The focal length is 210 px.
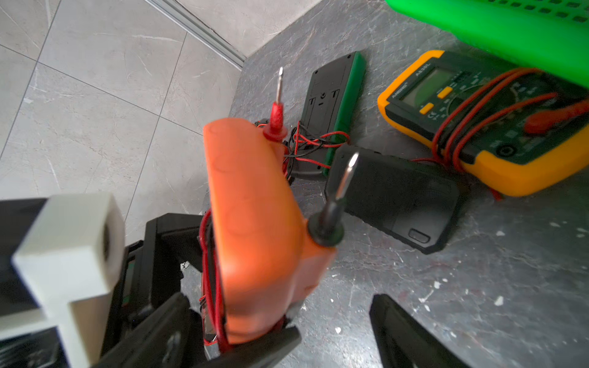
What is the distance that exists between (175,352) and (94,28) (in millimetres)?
740

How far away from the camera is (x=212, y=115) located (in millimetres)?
702

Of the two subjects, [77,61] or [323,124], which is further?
[77,61]

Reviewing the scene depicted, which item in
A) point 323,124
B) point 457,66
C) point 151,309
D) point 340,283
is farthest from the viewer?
point 323,124

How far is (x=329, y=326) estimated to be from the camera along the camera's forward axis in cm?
23.9

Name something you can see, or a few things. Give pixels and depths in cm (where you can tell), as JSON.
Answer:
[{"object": "black case", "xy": [398, 197], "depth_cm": 17.6}, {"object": "black probe", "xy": [338, 197]}, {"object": "green-edged meter", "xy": [335, 95], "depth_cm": 27.9}, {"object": "red probe", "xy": [277, 105]}, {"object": "desk", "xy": [446, 287], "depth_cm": 17.2}, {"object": "yellow multimeter", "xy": [478, 127], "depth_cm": 13.9}]

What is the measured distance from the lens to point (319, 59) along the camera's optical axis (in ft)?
1.246

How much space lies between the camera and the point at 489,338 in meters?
0.148

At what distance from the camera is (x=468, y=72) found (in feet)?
0.533

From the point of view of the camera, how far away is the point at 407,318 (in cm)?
7.4

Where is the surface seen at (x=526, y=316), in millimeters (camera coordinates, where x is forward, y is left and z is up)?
(138, -163, -82)

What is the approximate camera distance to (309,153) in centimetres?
26.1

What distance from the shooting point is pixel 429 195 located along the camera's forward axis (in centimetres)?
16.1

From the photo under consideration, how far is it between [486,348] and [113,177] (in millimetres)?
751

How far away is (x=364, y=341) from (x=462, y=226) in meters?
0.137

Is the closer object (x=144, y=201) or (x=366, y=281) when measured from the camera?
(x=366, y=281)

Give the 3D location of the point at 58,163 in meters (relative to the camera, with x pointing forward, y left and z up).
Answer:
(0.499, 0.547, 0.046)

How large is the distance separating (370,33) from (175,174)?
61.6 centimetres
